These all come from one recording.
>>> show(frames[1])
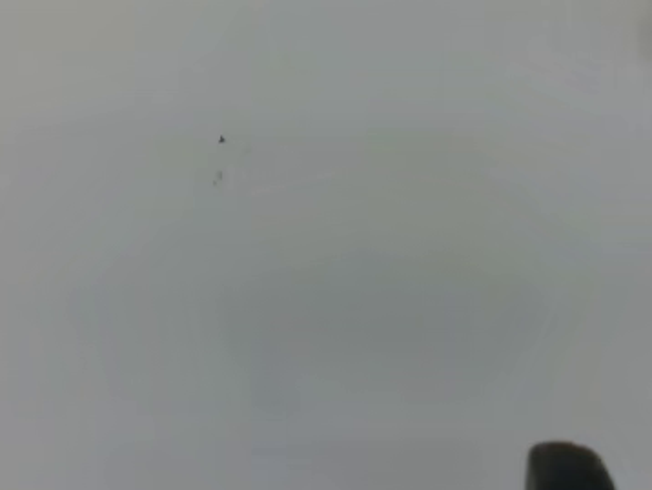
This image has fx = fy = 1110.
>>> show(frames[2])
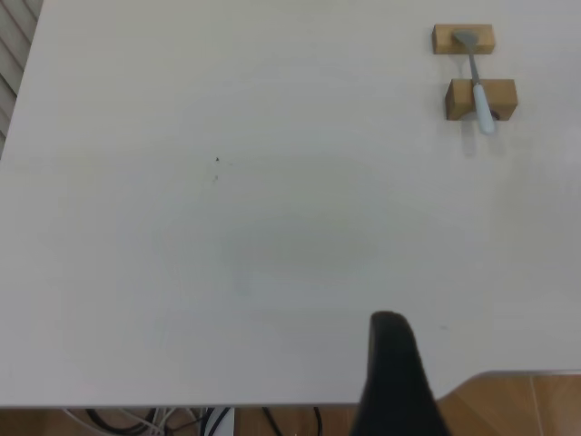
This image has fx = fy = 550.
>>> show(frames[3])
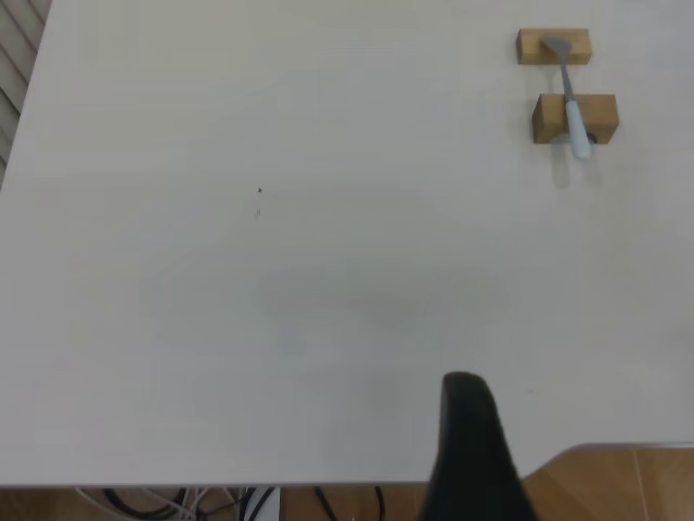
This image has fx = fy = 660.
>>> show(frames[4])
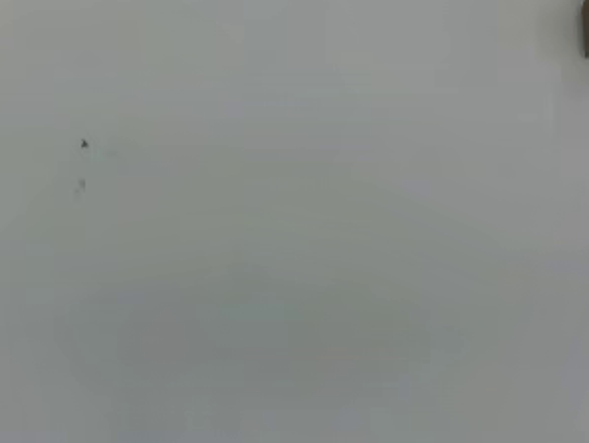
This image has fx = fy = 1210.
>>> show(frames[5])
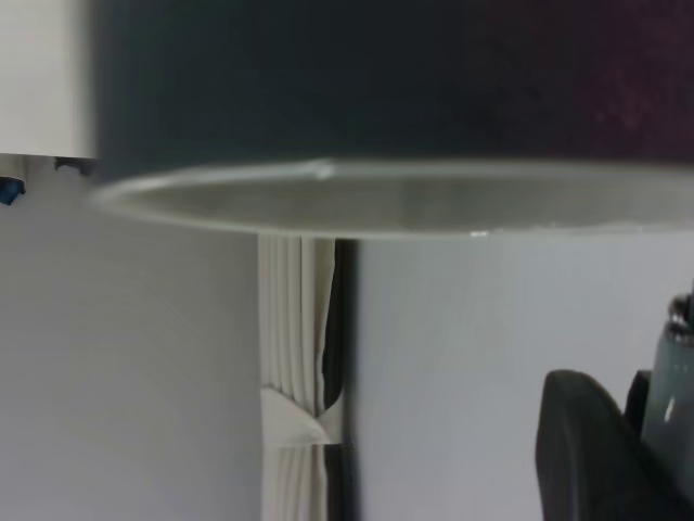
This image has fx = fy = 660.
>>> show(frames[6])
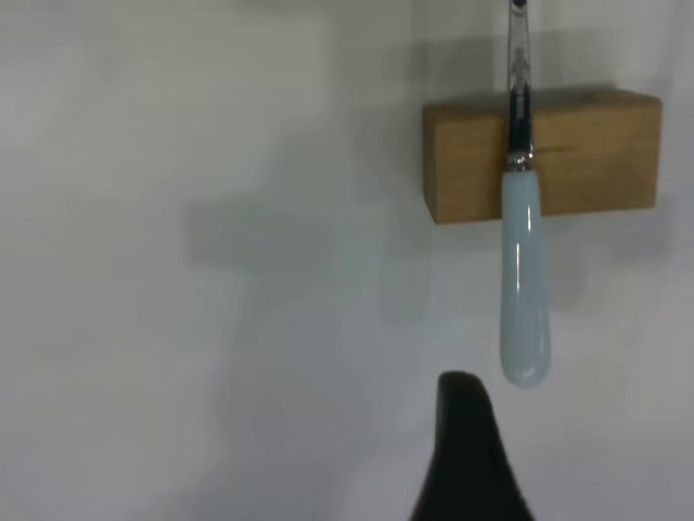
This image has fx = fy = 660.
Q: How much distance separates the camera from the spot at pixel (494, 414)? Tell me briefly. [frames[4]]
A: I'd say 0.49m.
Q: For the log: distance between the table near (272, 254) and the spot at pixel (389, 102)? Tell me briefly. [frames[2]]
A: The distance is about 0.21m.
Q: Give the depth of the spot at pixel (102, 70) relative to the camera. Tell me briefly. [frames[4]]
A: That's 0.58m.
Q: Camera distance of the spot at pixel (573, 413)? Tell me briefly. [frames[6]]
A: Approximately 0.25m.
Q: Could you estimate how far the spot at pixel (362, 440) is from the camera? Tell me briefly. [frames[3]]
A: About 0.46m from the camera.
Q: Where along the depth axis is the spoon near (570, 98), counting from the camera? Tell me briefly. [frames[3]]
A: I'd say 0.54m.
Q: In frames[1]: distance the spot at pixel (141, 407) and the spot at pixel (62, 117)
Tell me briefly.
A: Somewhere around 0.16m.
